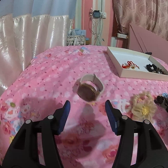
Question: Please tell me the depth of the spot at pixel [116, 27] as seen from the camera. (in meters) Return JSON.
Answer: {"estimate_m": 0.857}

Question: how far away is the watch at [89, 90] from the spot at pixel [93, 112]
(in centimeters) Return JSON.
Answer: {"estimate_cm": 4.6}

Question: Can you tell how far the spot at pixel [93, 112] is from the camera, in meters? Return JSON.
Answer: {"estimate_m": 0.150}

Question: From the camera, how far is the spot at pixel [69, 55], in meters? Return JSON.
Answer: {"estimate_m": 0.338}

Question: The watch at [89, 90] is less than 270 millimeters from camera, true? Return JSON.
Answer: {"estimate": true}

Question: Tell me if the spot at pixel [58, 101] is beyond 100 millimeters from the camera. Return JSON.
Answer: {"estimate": true}

